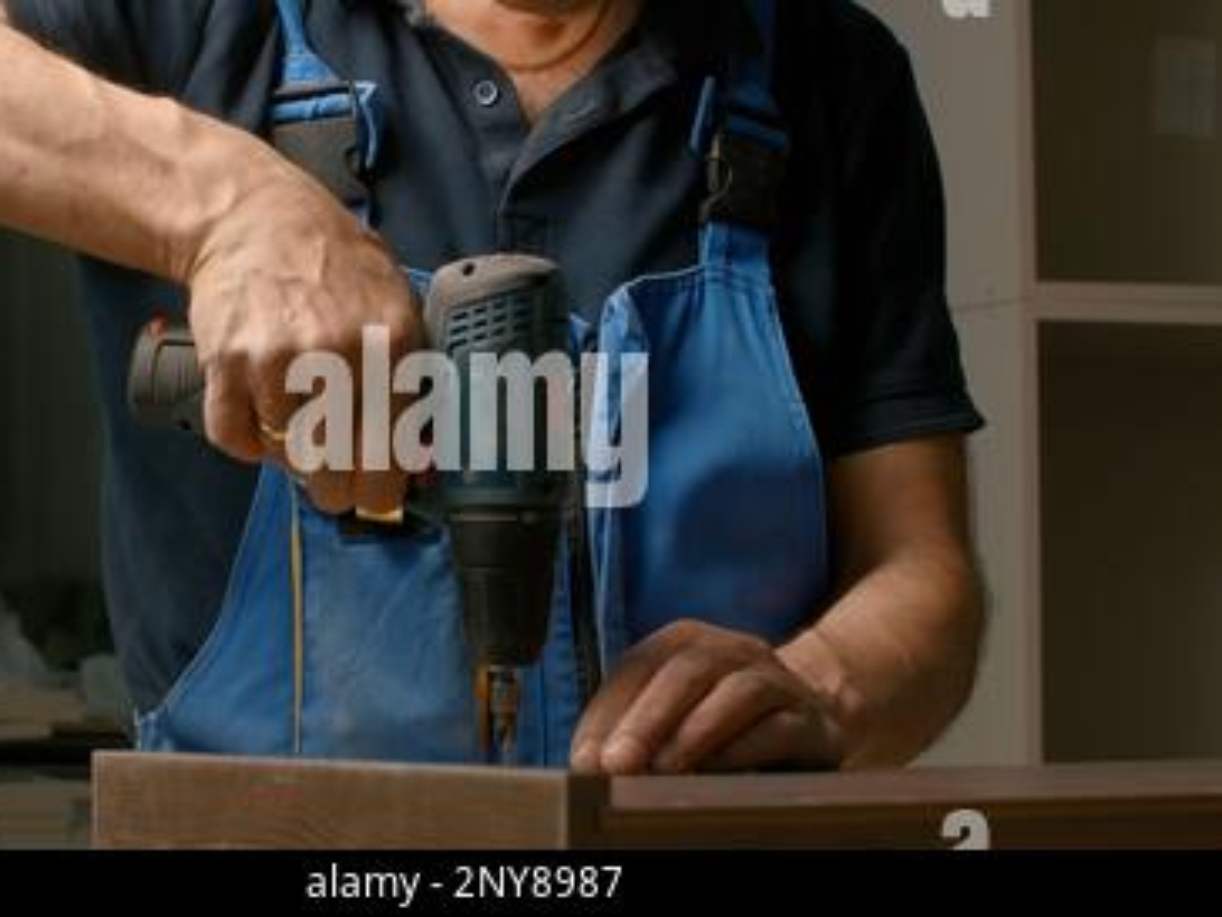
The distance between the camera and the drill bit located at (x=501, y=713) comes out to 6.0 feet.
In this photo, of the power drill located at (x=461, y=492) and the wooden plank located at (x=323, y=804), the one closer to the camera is the wooden plank.
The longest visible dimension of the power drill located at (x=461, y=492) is 0.7 feet.
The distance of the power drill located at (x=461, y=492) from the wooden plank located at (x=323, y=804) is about 1.0 feet.
